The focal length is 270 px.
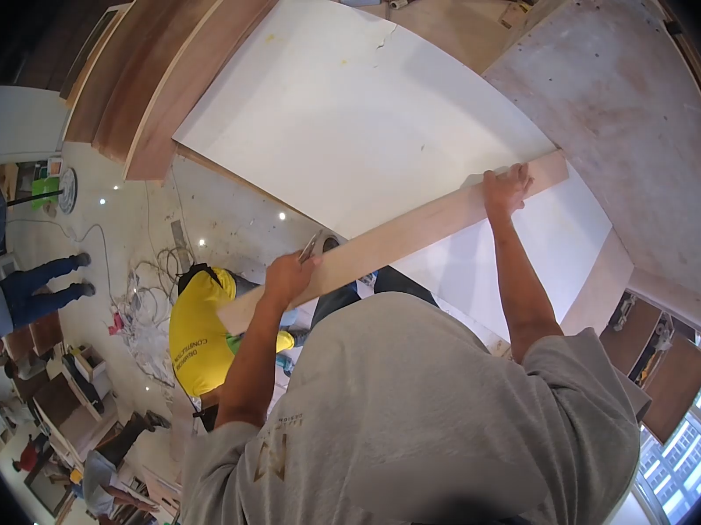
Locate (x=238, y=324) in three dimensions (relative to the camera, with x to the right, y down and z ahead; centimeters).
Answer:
(-26.7, 14.7, 58.9)

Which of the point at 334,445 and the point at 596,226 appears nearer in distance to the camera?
the point at 334,445

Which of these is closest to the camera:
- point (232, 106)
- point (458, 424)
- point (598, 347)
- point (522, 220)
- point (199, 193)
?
point (458, 424)

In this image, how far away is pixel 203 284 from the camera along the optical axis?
0.995m

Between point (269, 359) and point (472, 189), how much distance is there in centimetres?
54.1

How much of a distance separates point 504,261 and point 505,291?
0.175 feet

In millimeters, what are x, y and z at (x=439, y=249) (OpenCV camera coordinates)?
(192, -29, 564)

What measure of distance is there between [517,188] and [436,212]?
0.606ft

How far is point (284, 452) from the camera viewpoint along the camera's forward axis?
7.43 inches

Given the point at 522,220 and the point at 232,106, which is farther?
the point at 522,220

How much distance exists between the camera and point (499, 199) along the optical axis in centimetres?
44.7

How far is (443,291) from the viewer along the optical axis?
0.579 metres

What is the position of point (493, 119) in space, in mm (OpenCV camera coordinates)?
(328, -337, 497)

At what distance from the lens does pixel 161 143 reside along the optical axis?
0.450 meters

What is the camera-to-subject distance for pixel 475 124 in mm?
507

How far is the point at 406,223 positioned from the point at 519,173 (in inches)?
10.94

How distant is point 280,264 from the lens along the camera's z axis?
487 mm

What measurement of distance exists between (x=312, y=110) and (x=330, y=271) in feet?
1.144

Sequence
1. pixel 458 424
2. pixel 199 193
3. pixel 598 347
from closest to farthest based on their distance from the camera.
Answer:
pixel 458 424, pixel 598 347, pixel 199 193

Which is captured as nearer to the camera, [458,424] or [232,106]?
[458,424]

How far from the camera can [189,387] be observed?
787mm

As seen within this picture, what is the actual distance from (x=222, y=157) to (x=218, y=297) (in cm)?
64.1

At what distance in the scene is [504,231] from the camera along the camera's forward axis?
43.2 cm
